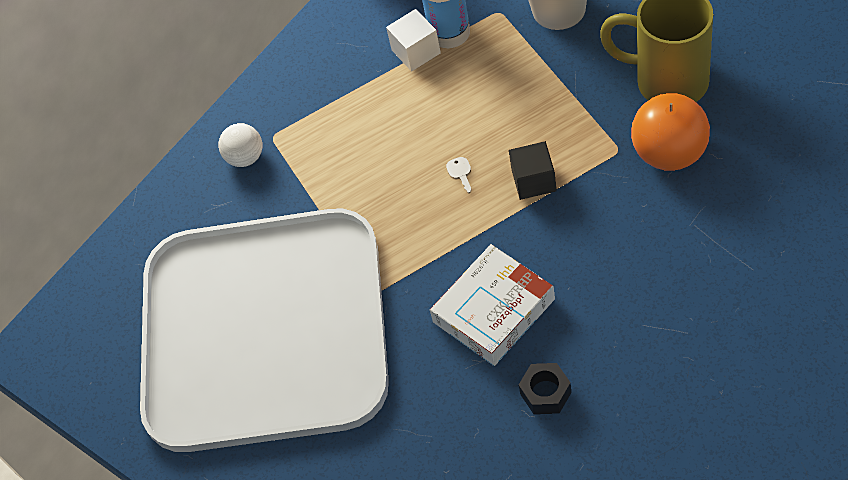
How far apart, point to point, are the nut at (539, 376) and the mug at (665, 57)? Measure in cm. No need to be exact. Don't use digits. Thirty-two centimetres.
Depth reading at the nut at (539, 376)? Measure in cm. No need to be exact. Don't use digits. One hundred twenty centimetres.
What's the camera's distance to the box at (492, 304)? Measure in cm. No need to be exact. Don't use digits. One hundred twenty-three centimetres.
